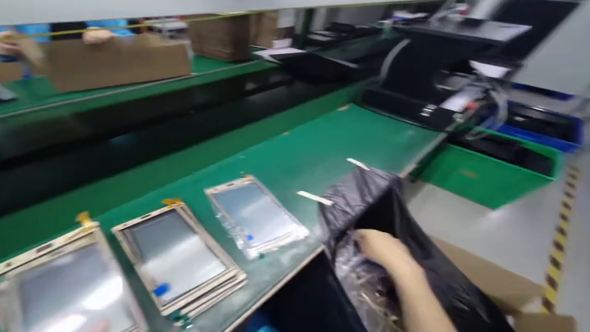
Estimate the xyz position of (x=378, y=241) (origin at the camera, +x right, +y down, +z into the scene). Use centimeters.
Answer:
(13.3, 16.7, 48.5)

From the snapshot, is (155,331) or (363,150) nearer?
(155,331)

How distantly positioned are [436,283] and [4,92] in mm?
1514

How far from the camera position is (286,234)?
1.652 ft

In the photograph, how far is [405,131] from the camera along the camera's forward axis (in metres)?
0.98

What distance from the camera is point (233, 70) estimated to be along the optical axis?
4.279 feet

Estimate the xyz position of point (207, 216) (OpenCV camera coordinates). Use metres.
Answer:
(-0.175, 0.133, 0.500)

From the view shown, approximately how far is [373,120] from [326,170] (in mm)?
387

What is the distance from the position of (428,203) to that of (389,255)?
144.5cm

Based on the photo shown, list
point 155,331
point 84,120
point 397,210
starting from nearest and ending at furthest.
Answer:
point 155,331 → point 397,210 → point 84,120

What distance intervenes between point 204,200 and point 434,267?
66.3cm

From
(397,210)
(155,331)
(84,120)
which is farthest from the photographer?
(84,120)

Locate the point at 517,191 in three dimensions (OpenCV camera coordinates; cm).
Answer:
(128.7, 19.7, 190.0)

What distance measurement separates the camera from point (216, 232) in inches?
18.68

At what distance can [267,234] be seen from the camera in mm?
497

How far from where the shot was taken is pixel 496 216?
1883 mm

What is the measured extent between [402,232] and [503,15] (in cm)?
160.3

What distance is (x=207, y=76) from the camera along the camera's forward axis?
1178 millimetres

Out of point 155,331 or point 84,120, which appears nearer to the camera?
point 155,331

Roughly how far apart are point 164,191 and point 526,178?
2089mm

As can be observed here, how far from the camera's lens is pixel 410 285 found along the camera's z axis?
41.9 cm

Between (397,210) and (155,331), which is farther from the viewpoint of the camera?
(397,210)

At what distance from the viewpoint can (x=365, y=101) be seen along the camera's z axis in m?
1.06
